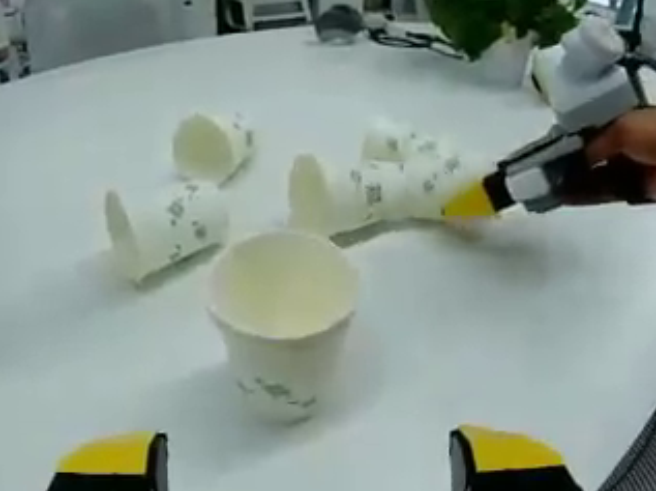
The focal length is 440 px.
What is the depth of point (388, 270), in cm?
34.8
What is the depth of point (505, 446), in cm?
8.8
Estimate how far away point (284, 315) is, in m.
0.204
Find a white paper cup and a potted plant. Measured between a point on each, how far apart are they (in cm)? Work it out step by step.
White paper cup: at (284, 289), depth: about 20.9 cm
Potted plant: at (499, 5), depth: about 66.6 cm
Gap across the image: about 56.9 cm
Depth gap = 66.6 - 20.9 = 45.7 cm
Distance = sqrt(gap across the image^2 + depth gap^2) = sqrt(56.9^2 + 45.7^2) = 73.0 cm
